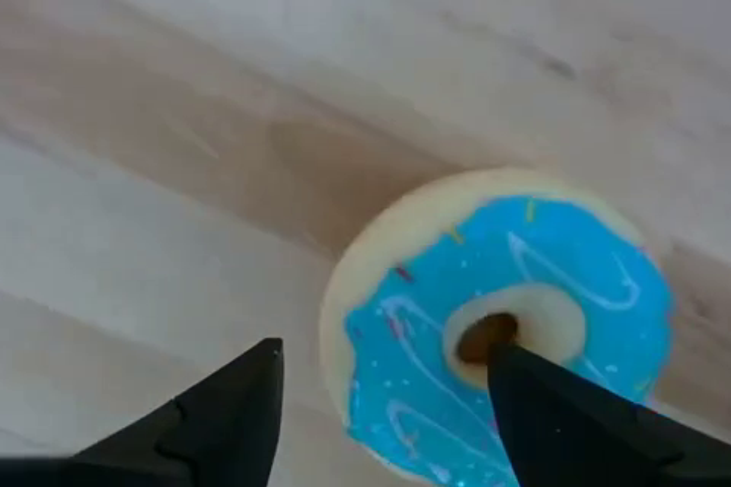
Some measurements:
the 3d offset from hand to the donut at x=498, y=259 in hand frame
Right 23 mm, up 22 mm and forward 4 mm

